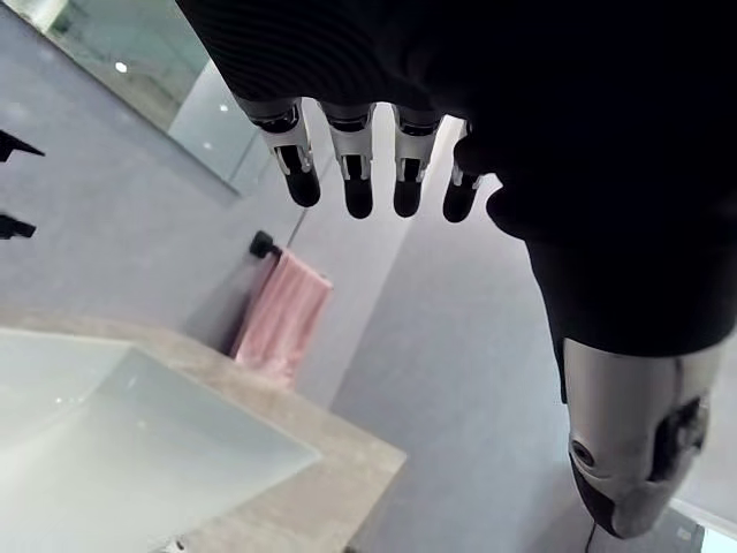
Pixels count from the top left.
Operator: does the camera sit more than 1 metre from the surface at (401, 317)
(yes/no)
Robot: Yes.
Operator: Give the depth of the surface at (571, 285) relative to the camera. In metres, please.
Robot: 0.063 metres.
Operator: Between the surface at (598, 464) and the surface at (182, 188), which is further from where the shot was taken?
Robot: The surface at (182, 188).
